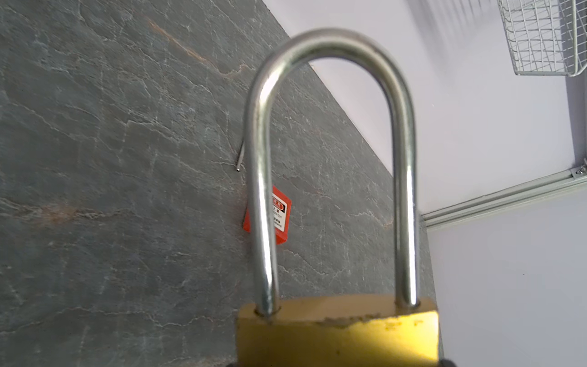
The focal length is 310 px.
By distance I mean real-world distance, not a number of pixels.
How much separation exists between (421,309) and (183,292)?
0.187 m

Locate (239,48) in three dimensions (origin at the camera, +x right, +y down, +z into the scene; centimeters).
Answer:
(-5.7, -13.9, 36.5)

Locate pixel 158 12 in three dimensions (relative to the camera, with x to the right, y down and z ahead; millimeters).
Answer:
(-112, -135, 291)

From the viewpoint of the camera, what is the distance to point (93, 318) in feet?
0.584

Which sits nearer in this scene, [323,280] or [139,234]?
[139,234]

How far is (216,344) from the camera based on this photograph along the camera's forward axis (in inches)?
8.83

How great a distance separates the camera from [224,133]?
303 mm

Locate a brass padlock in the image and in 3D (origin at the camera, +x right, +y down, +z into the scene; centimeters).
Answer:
[340,341], at (1.2, 3.6, 7.1)

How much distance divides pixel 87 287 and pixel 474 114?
635 millimetres

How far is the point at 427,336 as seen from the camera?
0.071 metres

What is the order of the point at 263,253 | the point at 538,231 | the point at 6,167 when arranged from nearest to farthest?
the point at 263,253 → the point at 6,167 → the point at 538,231

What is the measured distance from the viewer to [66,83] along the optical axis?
0.213m

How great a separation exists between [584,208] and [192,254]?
80.4 centimetres

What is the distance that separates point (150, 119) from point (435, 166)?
616 mm

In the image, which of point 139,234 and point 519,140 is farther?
point 519,140

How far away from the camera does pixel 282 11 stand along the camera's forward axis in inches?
18.59

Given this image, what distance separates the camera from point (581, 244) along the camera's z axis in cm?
57.0

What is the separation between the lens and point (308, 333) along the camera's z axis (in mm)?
73
